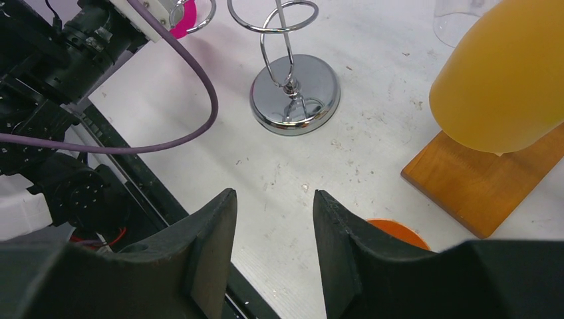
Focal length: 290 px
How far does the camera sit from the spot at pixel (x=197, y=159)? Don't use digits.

Forty-seven centimetres

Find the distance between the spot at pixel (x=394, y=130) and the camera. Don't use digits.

Forty-two centimetres

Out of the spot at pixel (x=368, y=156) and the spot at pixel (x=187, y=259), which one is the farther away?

The spot at pixel (x=368, y=156)

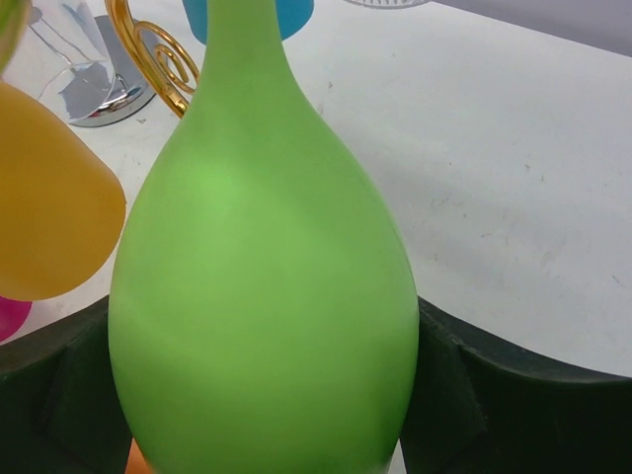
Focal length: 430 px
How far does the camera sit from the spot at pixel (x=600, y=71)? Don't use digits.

Forty-six centimetres

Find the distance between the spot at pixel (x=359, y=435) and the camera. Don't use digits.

Eight centimetres

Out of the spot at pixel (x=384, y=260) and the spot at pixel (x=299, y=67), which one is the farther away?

The spot at pixel (x=299, y=67)

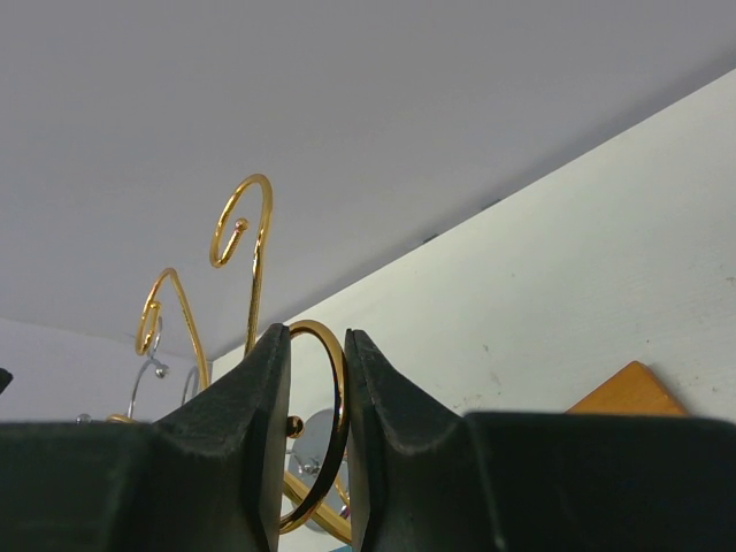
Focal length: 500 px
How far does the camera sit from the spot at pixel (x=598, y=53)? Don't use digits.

Forty-two centimetres

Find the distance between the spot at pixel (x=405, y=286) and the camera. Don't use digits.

Sixty-three centimetres

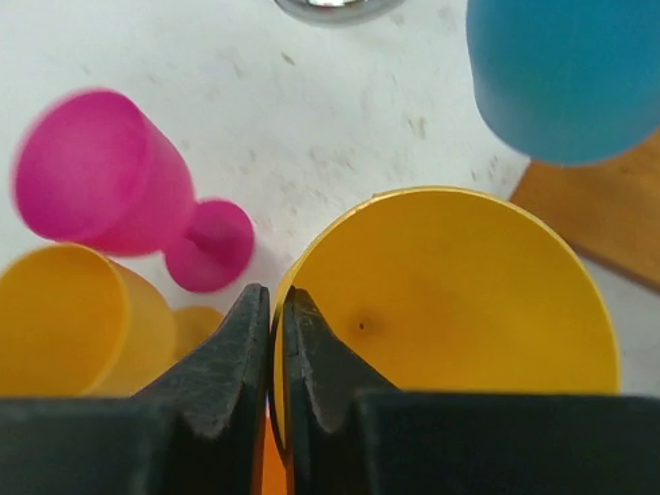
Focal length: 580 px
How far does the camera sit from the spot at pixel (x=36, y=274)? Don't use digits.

Twenty-nine centimetres

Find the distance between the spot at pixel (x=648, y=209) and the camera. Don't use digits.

Thirty-seven centimetres

